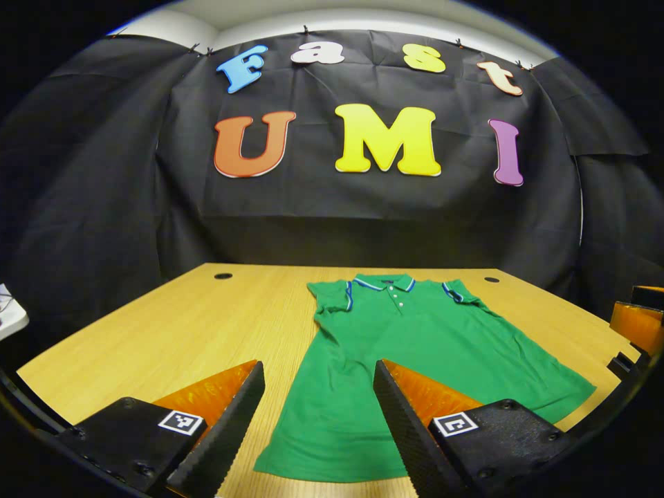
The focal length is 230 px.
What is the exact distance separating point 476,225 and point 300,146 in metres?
0.729

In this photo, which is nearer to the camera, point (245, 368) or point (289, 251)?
point (245, 368)

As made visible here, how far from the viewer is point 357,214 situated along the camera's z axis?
2.379 ft

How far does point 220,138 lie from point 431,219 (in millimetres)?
857

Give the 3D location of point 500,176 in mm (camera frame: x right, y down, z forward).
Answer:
(657, -322, 633)

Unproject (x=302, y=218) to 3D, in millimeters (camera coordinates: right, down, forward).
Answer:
(-99, -118, 734)

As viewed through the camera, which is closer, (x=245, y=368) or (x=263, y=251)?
(x=245, y=368)

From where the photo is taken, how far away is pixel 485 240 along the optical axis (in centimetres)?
72.7

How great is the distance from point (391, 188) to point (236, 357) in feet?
2.272

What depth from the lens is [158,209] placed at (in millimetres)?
695

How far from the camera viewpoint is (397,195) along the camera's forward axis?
71.0 centimetres

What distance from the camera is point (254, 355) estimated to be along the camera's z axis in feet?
0.918

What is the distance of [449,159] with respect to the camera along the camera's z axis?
26.53 inches

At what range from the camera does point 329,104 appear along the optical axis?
0.644 metres

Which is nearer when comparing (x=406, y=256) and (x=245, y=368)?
(x=245, y=368)

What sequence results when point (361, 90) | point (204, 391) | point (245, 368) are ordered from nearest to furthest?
1. point (204, 391)
2. point (245, 368)
3. point (361, 90)

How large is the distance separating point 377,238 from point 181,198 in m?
0.772

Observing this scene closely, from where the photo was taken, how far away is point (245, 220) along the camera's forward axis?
0.737 metres

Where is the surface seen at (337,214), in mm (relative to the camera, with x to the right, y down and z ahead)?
(20, -131, 725)

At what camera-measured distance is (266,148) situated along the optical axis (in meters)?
0.685

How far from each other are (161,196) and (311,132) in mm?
663

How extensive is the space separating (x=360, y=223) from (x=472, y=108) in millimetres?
782

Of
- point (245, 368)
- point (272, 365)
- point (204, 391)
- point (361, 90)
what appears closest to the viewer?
point (204, 391)
